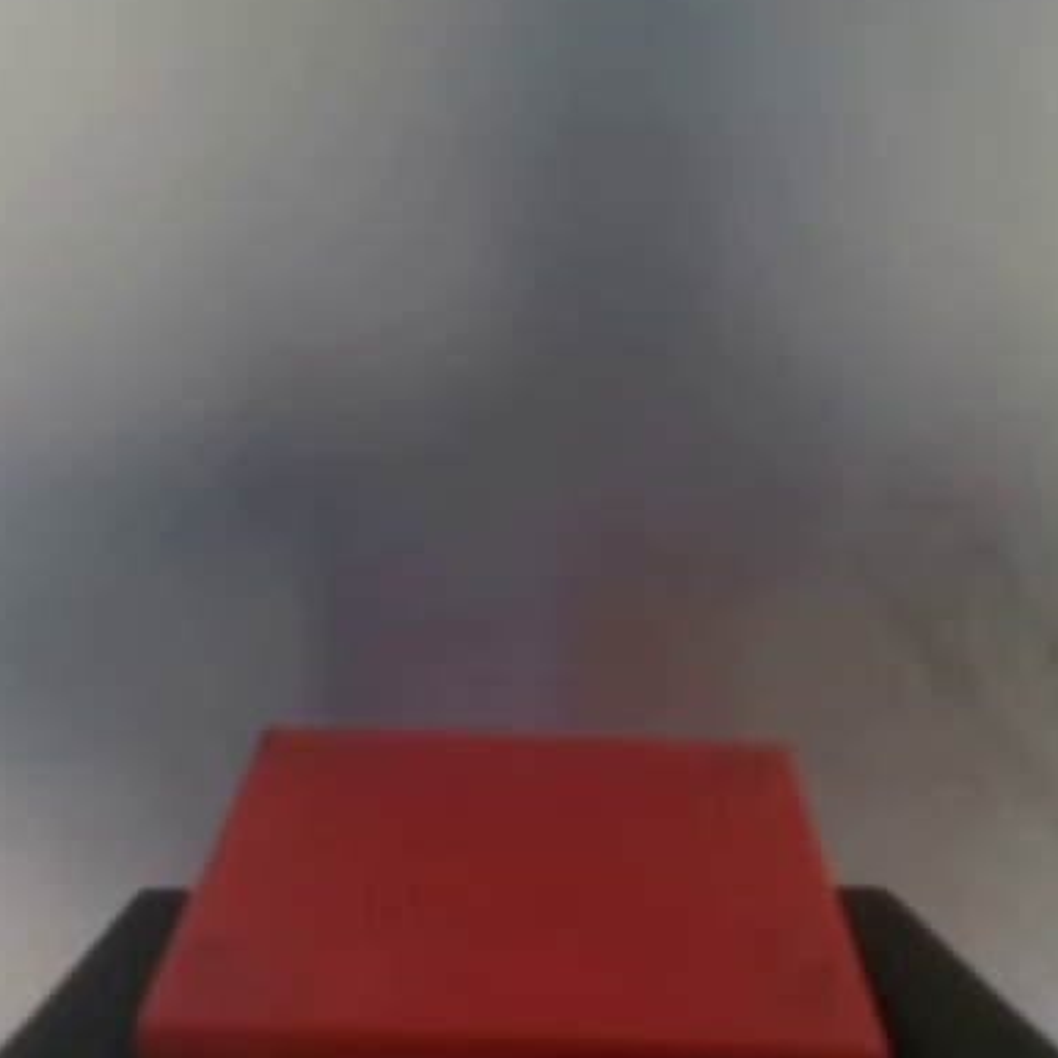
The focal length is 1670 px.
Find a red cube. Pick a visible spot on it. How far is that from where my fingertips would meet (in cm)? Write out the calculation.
Where the fingertips would meet: at (529, 949), depth ≈ 12.4 cm
Red cube: at (472, 965), depth ≈ 9.7 cm
Ahead = object depth - fingertip depth = 9.7 - 12.4 = -2.7 cm
Right of the fingertips ≈ -0.4 cm
Down from the fingertips ≈ -0.6 cm
Distance = sqrt(ahead^2 + right^2 + down^2) = sqrt((-2.7)^2 + (-0.4)^2 + (-0.6)^2) = 2.8 cm
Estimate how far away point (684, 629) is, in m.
0.149
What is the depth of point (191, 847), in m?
0.160
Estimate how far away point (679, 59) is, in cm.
13.3
